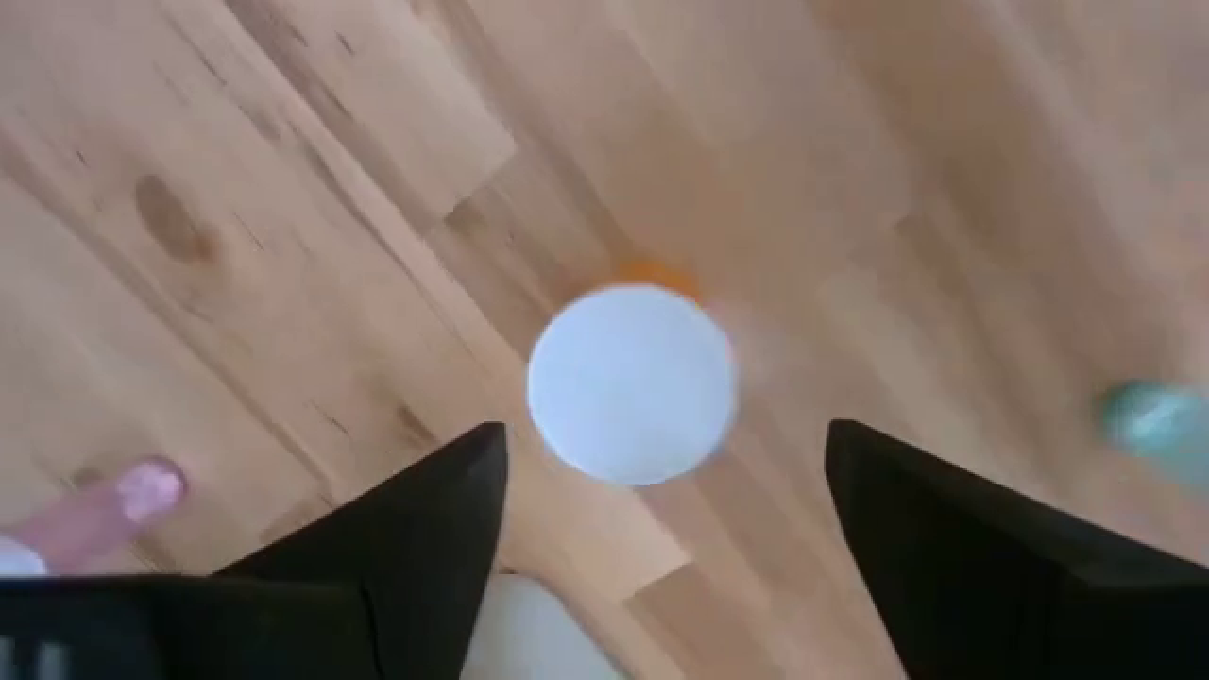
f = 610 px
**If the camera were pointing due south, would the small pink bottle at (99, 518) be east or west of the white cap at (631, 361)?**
east

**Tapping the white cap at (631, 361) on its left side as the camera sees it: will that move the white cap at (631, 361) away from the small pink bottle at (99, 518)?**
yes

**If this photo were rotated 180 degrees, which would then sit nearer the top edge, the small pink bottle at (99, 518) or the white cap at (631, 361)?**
the small pink bottle

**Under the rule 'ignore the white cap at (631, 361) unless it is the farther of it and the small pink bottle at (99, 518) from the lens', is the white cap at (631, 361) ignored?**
yes

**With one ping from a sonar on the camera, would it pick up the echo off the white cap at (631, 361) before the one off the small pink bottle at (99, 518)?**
yes

